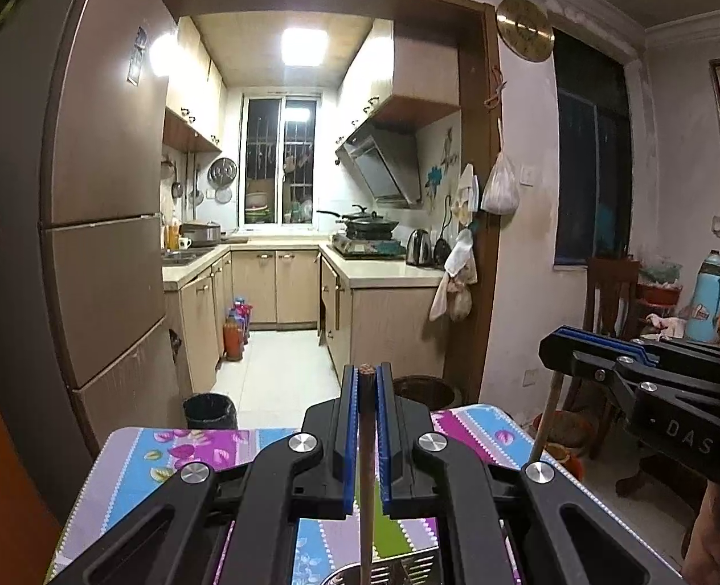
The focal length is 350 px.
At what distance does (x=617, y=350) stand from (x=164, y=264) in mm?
2143

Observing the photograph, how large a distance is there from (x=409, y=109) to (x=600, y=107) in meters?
1.17

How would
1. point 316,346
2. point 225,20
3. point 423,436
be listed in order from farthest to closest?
point 316,346 → point 225,20 → point 423,436

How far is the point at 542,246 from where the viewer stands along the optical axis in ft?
4.82

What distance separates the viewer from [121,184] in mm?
734

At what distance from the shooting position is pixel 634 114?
60.02 inches

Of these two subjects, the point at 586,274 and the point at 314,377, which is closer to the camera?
the point at 586,274

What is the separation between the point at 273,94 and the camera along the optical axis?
3.02 metres

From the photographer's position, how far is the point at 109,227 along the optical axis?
70.0cm

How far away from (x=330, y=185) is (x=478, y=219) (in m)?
2.19

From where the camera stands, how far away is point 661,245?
5.378 feet

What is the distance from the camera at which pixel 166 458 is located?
18.54 inches

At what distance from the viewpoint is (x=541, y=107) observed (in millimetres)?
1310

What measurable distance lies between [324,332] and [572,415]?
6.389 ft

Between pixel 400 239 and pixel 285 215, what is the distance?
5.049ft

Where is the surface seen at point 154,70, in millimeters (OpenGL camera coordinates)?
(-635, 672, -779)

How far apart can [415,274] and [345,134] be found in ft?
4.78

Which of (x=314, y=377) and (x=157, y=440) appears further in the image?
(x=314, y=377)

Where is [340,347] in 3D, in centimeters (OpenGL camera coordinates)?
(-10.9, -31.3, -199.5)

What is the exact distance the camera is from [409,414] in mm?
91

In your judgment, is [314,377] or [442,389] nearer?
[442,389]

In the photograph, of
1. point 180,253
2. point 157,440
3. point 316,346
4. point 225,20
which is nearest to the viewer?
point 157,440

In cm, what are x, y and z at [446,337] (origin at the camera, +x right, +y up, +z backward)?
(45.1, -23.7, -179.4)
